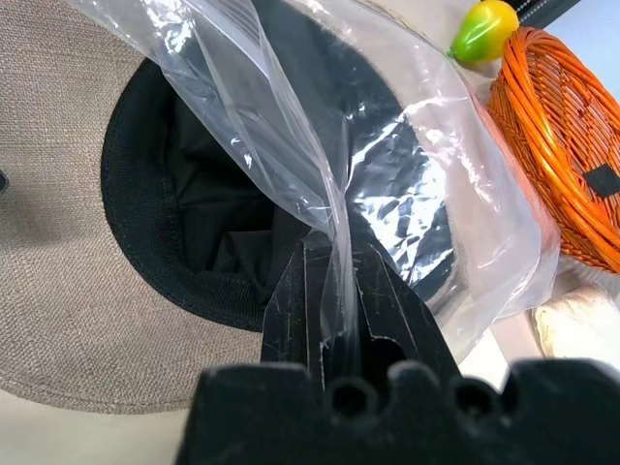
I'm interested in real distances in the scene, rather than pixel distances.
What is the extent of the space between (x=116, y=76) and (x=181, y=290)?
10.9 cm

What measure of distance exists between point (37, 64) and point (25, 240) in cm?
8.3

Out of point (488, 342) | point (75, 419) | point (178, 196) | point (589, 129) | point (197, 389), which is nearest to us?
point (197, 389)

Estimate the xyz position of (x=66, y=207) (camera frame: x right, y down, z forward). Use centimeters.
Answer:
(-9.7, -0.9, 15.3)

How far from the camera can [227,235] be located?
176 millimetres

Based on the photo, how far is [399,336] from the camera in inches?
2.52

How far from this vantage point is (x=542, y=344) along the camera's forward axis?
0.942ft

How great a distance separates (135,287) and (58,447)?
58mm

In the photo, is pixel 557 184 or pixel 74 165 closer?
pixel 74 165

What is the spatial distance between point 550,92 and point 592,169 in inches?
3.84

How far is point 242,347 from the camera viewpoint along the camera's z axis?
16.4cm

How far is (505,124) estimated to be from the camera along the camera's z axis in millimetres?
293

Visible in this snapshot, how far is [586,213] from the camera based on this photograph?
267 mm

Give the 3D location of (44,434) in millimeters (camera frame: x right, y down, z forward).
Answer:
(-87, 68, 125)

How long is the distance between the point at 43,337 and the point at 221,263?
0.234 ft

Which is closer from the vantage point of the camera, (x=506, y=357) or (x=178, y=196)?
(x=178, y=196)

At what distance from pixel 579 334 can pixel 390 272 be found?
31.3cm

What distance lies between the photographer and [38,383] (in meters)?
0.128

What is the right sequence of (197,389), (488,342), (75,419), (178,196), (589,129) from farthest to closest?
(589,129) → (488,342) → (178,196) → (75,419) → (197,389)

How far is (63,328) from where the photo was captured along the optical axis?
0.137 meters

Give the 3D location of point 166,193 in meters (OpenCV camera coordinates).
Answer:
(-0.065, -0.018, 0.178)

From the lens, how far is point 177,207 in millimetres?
178
